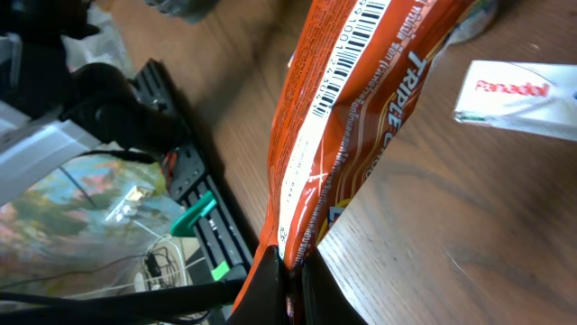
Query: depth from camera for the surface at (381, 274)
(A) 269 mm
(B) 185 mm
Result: A
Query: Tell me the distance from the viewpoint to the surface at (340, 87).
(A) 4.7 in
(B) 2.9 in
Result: B
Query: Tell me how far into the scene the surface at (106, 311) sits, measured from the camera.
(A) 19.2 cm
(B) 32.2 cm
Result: A
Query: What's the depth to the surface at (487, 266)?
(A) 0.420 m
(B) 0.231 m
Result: B
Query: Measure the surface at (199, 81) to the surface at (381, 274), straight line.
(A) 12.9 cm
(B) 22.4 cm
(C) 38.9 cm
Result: C
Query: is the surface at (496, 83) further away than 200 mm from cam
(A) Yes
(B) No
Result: A
